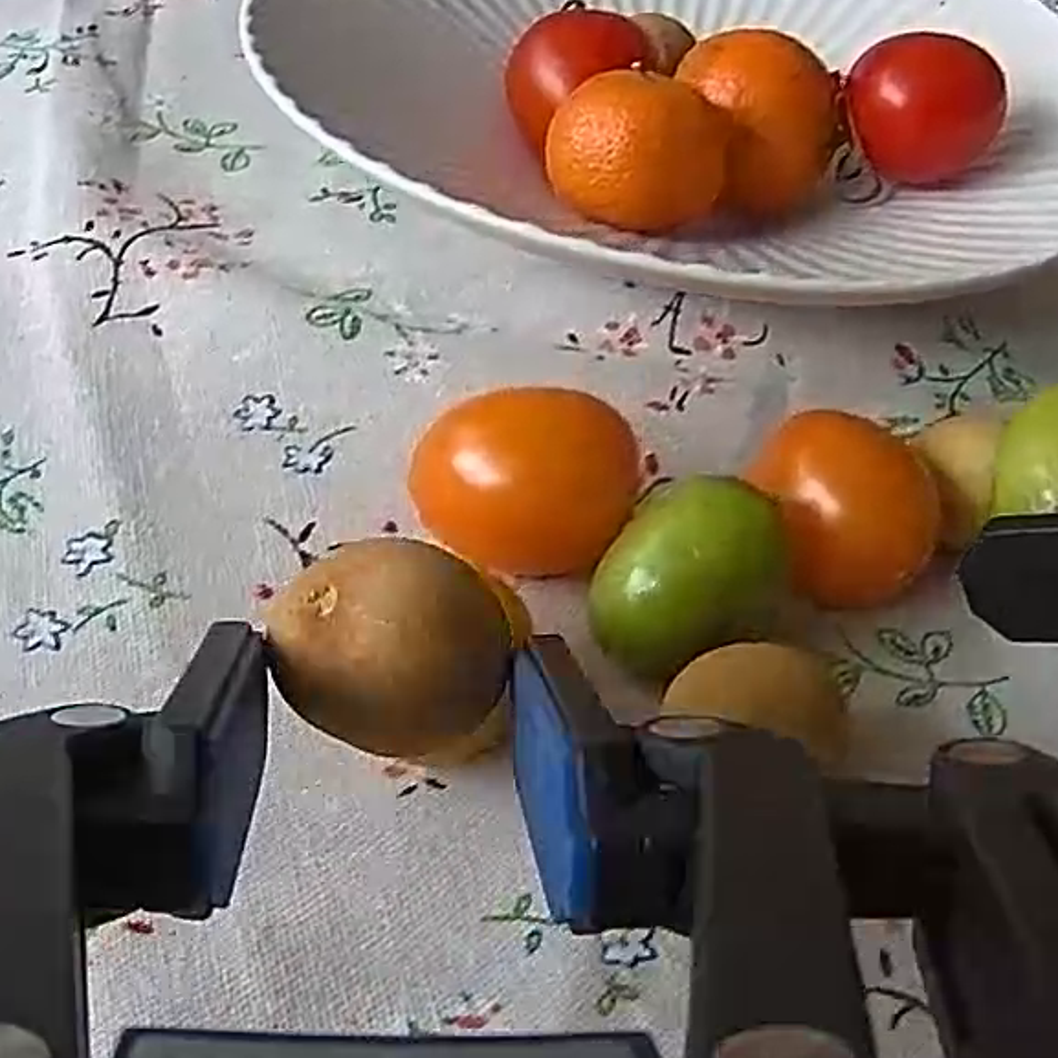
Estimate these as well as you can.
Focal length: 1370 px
Would moving the green fruit at (695, 569) a bit to the right, as the camera sees it, bring it sideways closer to the yellow-orange tomato at (521, 479)?
no

If the green fruit at (695, 569) is struck on the side facing away from the yellow-orange tomato at (521, 479), which way does it get knocked from the camera's view, right or left?
left

